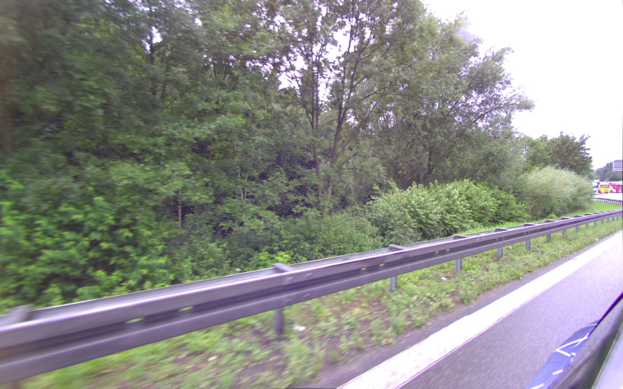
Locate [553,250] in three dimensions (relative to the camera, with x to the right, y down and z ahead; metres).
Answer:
(5.62, 1.32, 7.37)

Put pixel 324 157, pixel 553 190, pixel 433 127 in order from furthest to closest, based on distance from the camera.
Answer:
pixel 553 190
pixel 433 127
pixel 324 157

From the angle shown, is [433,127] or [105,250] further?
[433,127]

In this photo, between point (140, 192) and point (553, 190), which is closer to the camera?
point (140, 192)

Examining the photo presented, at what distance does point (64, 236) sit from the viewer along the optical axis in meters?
5.94

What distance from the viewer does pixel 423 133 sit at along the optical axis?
69.3 feet

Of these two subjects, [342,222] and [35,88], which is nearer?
[35,88]

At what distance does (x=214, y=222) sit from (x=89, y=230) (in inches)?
111

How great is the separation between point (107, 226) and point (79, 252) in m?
0.62

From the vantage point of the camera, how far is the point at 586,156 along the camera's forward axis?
44287mm

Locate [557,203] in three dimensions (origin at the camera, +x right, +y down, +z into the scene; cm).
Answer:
(2209, 108, 2842)

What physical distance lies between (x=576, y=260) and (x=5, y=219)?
11.5 metres

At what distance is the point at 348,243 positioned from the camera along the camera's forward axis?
11.2 meters

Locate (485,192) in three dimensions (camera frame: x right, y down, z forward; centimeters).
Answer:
(1002, 10, 1812)

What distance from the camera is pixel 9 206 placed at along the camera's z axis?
5.74 metres

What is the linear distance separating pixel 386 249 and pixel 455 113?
1458cm

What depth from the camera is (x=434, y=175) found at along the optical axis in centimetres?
2433

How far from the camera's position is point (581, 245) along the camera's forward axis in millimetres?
8917

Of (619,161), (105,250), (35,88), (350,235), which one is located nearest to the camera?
(35,88)

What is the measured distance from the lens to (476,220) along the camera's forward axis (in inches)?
698

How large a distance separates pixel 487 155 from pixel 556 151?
119ft

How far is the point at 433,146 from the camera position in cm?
2301

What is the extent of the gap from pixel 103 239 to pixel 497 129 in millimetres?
21448
